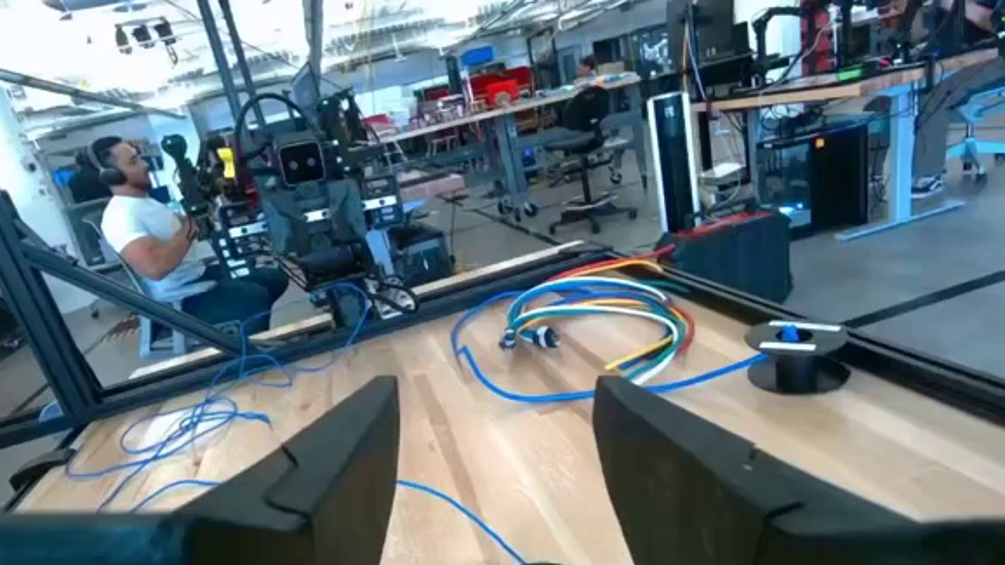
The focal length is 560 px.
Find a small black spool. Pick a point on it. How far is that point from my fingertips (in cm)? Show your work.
Where the fingertips would meet: pixel (501, 401), depth: about 10.9 cm
Small black spool: pixel (798, 372), depth: about 41.1 cm
Forward = object depth - fingertip depth = 41.1 - 10.9 = 30.2 cm
Right of the fingertips: about 25.1 cm
Down from the fingertips: about 3.1 cm
Distance = sqrt(forward^2 + right^2 + down^2) = sqrt(30.2^2 + 25.1^2 + 3.1^2) = 39.4 cm
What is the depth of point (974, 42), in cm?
265.0
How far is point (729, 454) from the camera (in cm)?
7.1
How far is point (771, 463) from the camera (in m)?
0.069
